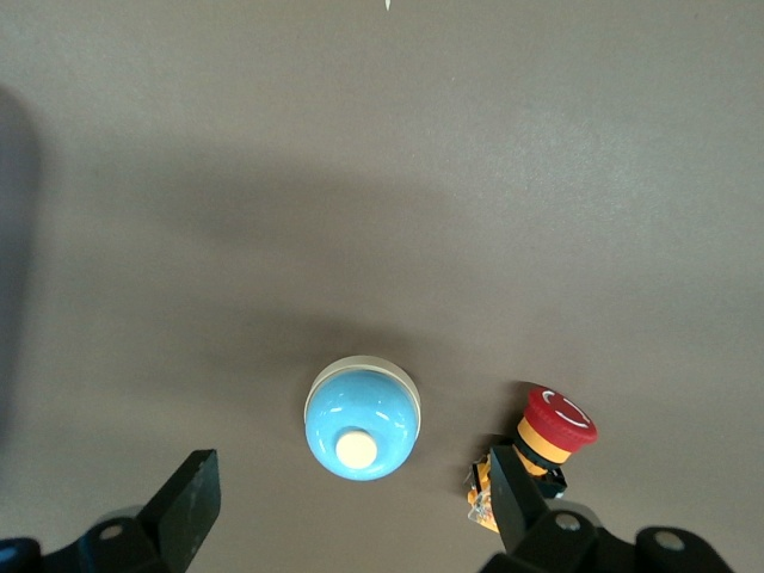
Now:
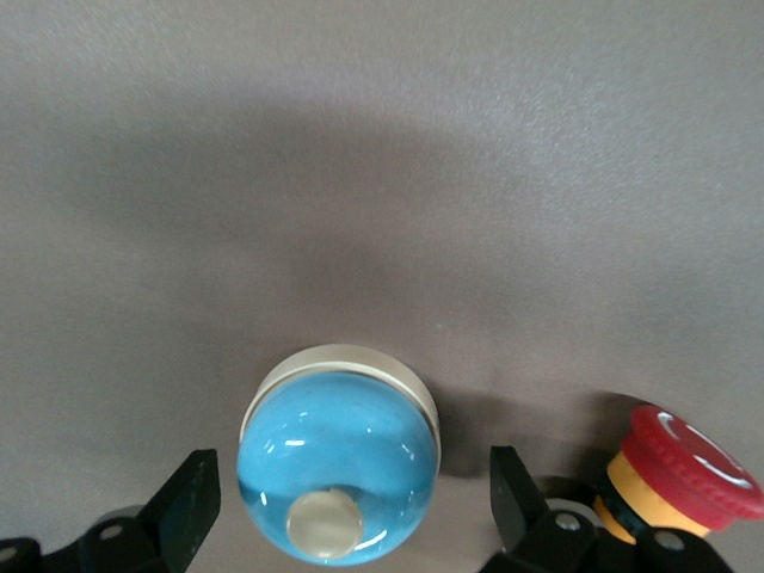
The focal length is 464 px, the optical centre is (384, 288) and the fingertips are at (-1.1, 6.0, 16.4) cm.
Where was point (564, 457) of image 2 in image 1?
[493, 421]
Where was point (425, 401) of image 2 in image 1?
[412, 388]
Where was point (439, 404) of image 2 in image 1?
[419, 390]
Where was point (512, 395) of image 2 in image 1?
[461, 383]
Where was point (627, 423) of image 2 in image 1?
[526, 399]
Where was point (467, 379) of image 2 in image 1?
[434, 373]
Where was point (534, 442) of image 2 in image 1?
[474, 412]
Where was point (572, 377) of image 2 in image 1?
[496, 372]
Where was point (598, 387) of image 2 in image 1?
[511, 378]
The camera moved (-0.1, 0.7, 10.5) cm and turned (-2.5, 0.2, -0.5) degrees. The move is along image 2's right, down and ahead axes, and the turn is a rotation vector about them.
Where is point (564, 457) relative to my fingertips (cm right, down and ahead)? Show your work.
Same point in image 1: (493, 421)
Lens distortion: small
Without the rotation = (493, 421) rotated by (2.5, -0.2, 0.5) degrees = (489, 400)
Disparity in x = 489 - 564 = -75 px
Pixels from centre = 489 - 384 = 105 px
Depth = (focal length * move right - pixels from centre * move ahead) / disparity = (464 * (-0.1) - 105 * 10.5) / (-75) = (-46.4 - 1102.5) / (-75) = -1148.9 / (-75) = 15.3 cm
Right of the camera = (x - centre x) * depth / focal length = (564 - 384) * 15.3 / 464 = 5.9 cm
Down from the camera = (y - centre y) * depth / focal length = (457 - 288) * 15.3 / 464 = 5.6 cm
From the fingertips = (right, down, depth) - fingertips = (5.9, 5.6, 15.3) - (-1.1, 6.0, 16.4) = (7.0, -0.4, -1.1) cm
Between the fingers? no
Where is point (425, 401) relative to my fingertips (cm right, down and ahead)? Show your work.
Same point in image 1: (412, 388)
Lens distortion: small
Without the rotation = (412, 388) rotated by (2.5, -0.2, 0.5) degrees = (409, 367)
Disparity in y = 367 - 401 = -34 px
Pixels from centre = 367 - 288 = 79 px
Depth = (focal length * move down - pixels from centre * move ahead) / disparity = (464 * 0.7 - 79 * 10.5) / (-34) = (324.8 - 829.5) / (-34) = -504.7 / (-34) = 14.8 cm
Right of the camera = (x - centre x) * depth / focal length = (425 - 384) * 14.8 / 464 = 1.3 cm
Down from the camera = (y - centre y) * depth / focal length = (401 - 288) * 14.8 / 464 = 3.6 cm
From the fingertips = (right, down, depth) - fingertips = (1.3, 3.6, 14.8) - (-1.1, 6.0, 16.4) = (2.4, -2.4, -1.6) cm
Between the fingers? no
